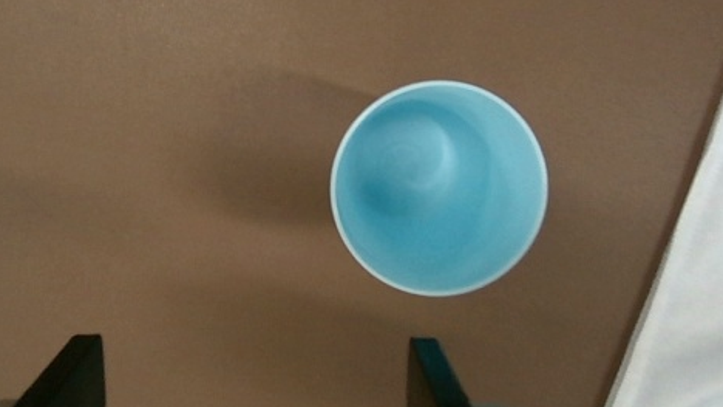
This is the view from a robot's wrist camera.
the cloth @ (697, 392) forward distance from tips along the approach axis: 12.9 cm.
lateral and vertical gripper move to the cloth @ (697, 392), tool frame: 21.4 cm right, 7.0 cm down.
